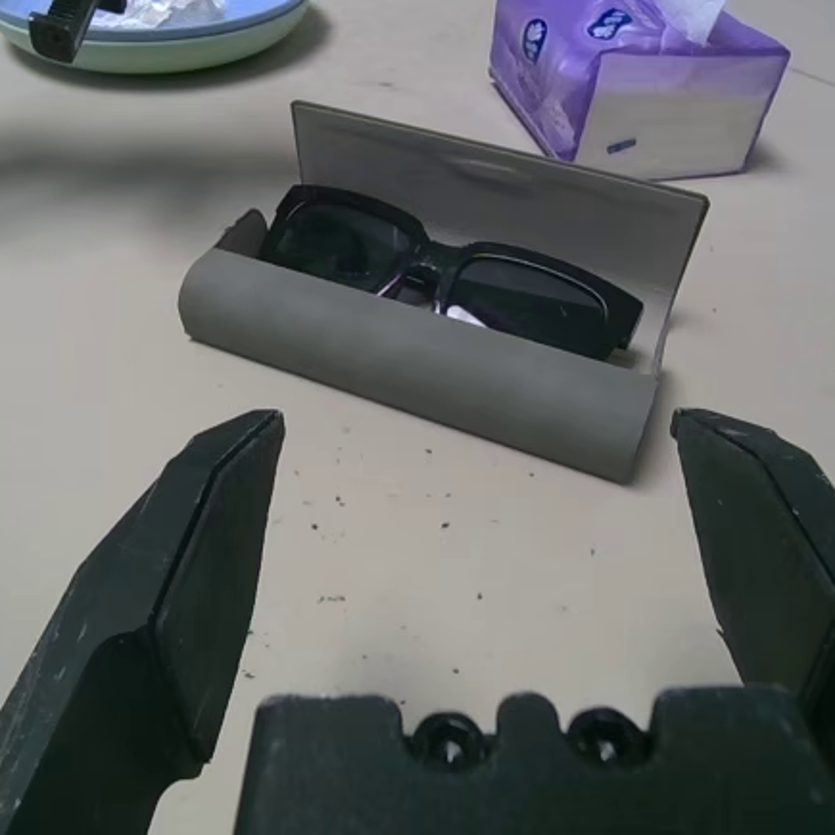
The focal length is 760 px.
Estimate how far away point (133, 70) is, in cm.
39.9
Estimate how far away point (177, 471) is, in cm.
10.0
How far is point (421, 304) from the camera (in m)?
0.264
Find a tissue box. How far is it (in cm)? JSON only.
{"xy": [642, 114], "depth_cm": 33.0}
